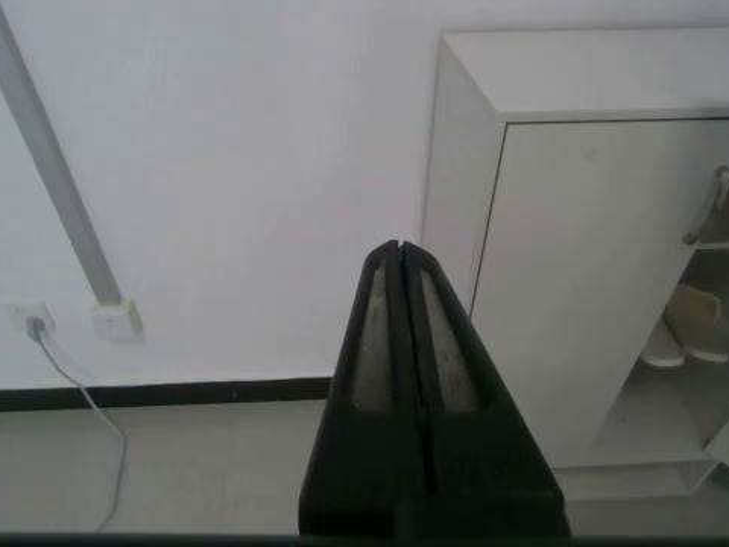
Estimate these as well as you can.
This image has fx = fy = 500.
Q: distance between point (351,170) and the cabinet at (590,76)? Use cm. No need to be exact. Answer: About 35 cm, straight-line.
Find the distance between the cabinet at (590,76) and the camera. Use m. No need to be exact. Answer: The cabinet at (590,76) sits about 0.47 m away.
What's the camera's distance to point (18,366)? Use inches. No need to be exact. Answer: Roughly 37 in from the viewpoint.
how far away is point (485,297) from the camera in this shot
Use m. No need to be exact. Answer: Around 0.52 m.
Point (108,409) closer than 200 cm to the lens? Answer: yes
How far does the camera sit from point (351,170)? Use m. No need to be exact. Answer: Its depth is about 0.73 m.
